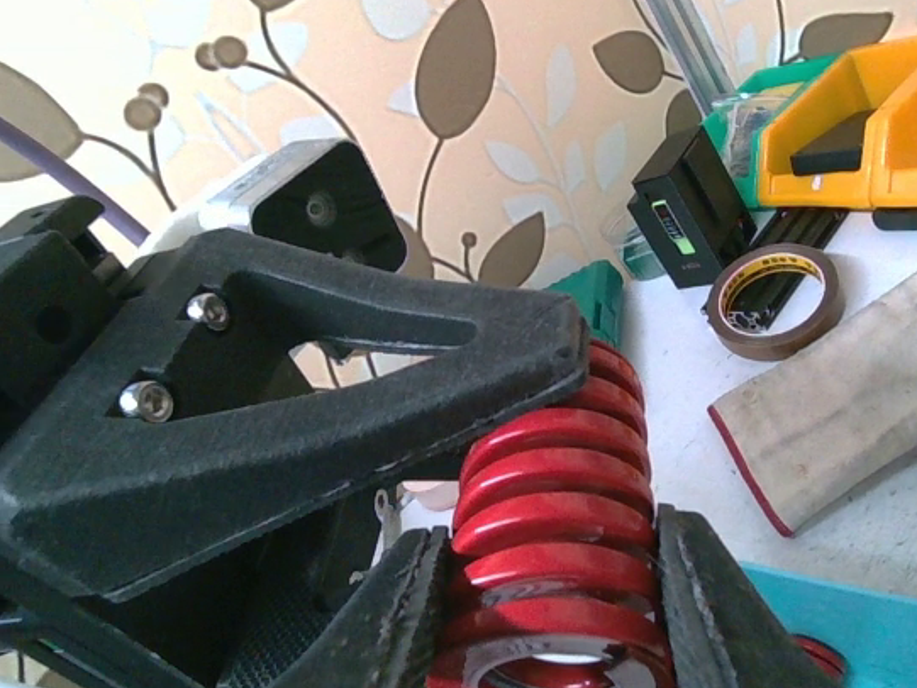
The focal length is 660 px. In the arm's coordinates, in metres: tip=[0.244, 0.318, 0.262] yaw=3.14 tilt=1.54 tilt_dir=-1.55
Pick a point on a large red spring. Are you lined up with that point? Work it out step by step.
Large red spring: at (551, 644)
Going straight down, the gripper lands at: (540, 551)
Gap right in the image ≈ 0.004 m
Gap up in the image ≈ -0.019 m
Image right, in the arm's axes = (cos(yaw), sin(yaw)) = (cos(3.14), sin(3.14)) = (-1.000, 0.002)
Image up, in the arm's axes = (-sin(yaw), cos(yaw)) = (-0.002, -1.000)
Move = gap right · image right + gap up · image up = 0.004 · (-1.000, 0.002) + (-0.019) · (-0.002, -1.000) = (-0.004, 0.019) m
New position = tip + move = (0.244, 0.318) + (-0.004, 0.019) = (0.240, 0.337) m
Length of the move = √((-0.004)² + 0.019²) = 0.019 m
Lined up (within 0.02 m)? 0.019 < 0.02, so yes
